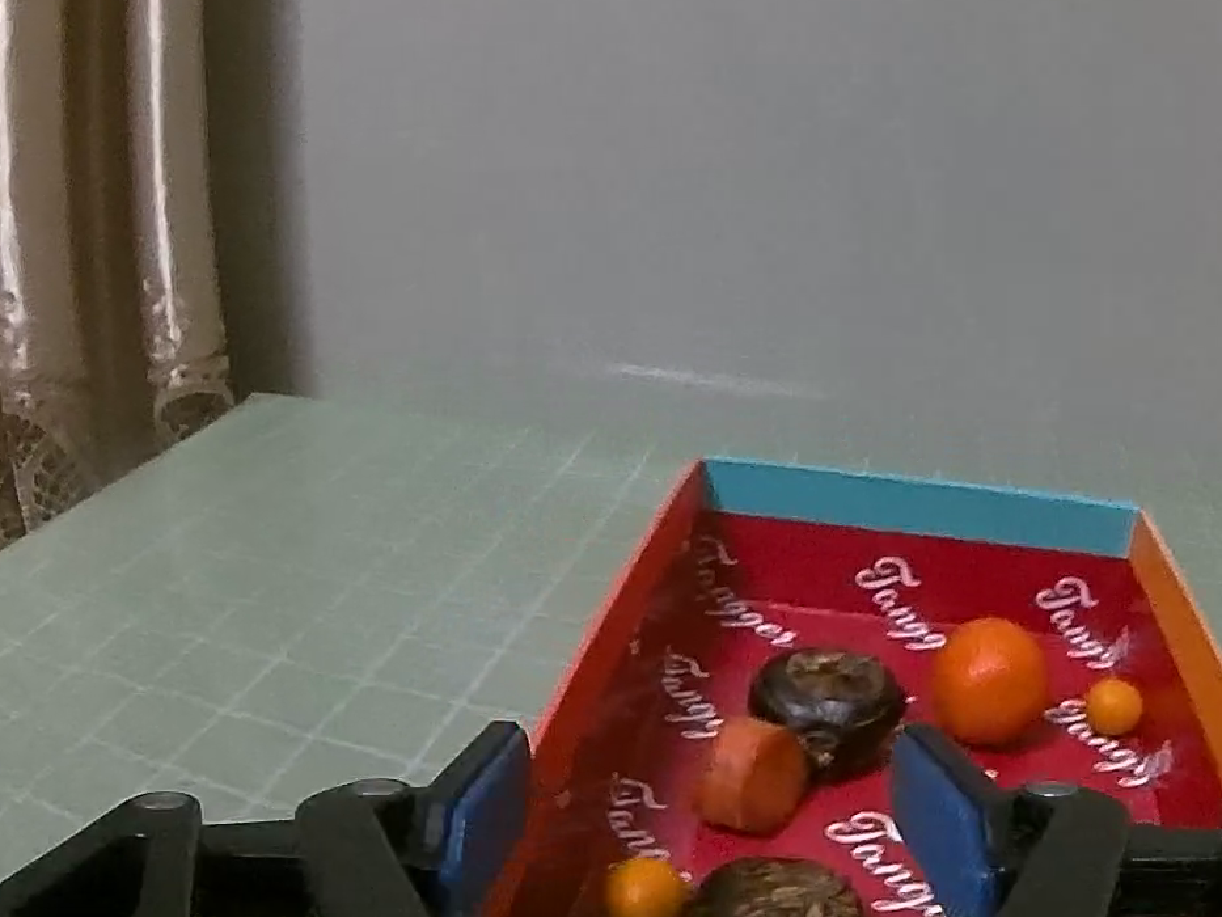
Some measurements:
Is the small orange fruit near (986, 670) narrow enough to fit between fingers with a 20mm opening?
No.
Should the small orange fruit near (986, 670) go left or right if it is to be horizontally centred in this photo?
left
